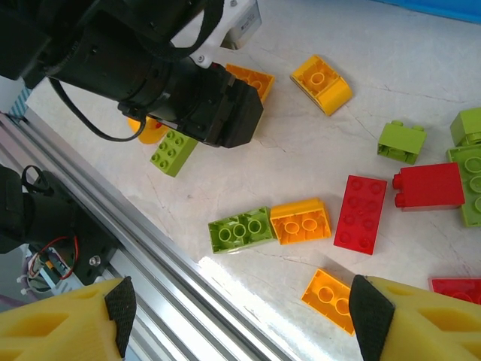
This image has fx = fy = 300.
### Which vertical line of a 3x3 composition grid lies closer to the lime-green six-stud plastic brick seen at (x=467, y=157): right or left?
right

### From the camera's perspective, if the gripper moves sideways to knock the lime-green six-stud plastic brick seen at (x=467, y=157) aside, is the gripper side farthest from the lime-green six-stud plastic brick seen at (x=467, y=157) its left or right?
left

